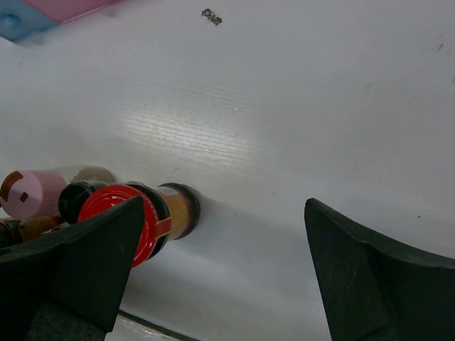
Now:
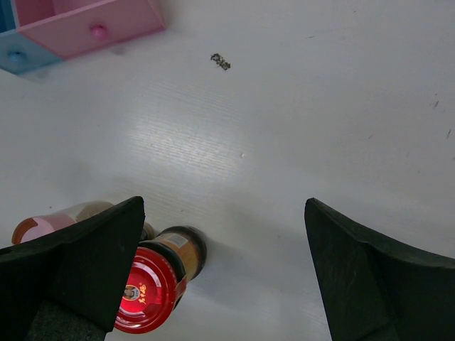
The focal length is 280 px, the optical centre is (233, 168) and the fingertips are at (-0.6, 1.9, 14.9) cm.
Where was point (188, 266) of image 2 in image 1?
[175, 213]
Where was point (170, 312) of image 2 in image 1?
[151, 248]
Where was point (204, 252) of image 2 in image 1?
[197, 209]
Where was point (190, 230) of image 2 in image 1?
[182, 187]
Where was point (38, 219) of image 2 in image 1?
[25, 172]
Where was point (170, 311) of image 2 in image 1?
[151, 249]
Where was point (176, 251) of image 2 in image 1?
[162, 196]
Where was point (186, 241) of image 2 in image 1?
[176, 193]
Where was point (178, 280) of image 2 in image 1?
[159, 218]
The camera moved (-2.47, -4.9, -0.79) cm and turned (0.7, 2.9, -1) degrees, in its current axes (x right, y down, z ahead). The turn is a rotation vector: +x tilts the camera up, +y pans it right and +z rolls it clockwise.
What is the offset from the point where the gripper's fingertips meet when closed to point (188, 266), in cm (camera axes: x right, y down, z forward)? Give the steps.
In image 1: (175, 213)
Lens distortion: small
Corrected for the turn = (175, 213) rotated by (-0.7, -2.9, 1) degrees = (159, 216)
Parallax in y = 216 - 266 = -50 px
Pixels from centre = 216 - 168 = 48 px
Depth = (focal length * move down - pixels from centre * move ahead) / parallax = (280 * (-4.9) - 48 * (-0.79)) / (-50) = (-1372 - (-37.92)) / (-50) = -1334.08 / (-50) = 26.7 cm
Right of the camera = (x - centre x) * depth / focal length = (188 - 233) * 26.7 / 280 = -4.3 cm
Down from the camera = (y - centre y) * depth / focal length = (266 - 168) * 26.7 / 280 = 9.3 cm
Offset = (right, down, depth) - fingertips = (-4.3, 9.3, 26.7) - (-0.6, 1.9, 14.9) = (-3.7, 7.4, 11.8) cm
If I closed now, would that point be between the fingertips? no
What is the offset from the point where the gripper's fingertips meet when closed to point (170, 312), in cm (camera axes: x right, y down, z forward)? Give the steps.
In image 1: (151, 248)
Lens distortion: small
Corrected for the turn = (151, 248) rotated by (-0.7, -2.9, 1) degrees = (134, 251)
Parallax in y = 251 - 312 = -61 px
Pixels from centre = 251 - 168 = 83 px
Depth = (focal length * move down - pixels from centre * move ahead) / parallax = (280 * (-4.9) - 83 * (-0.79)) / (-61) = (-1372 - (-65.57)) / (-61) = -1306.43 / (-61) = 21.4 cm
Right of the camera ≈ -4.9 cm
Down from the camera ≈ 11.2 cm
Offset = (right, down, depth) - fingertips = (-4.9, 11.2, 21.4) - (-0.6, 1.9, 14.9) = (-4.3, 9.3, 6.5) cm
If I closed now, would that point be between the fingertips? no
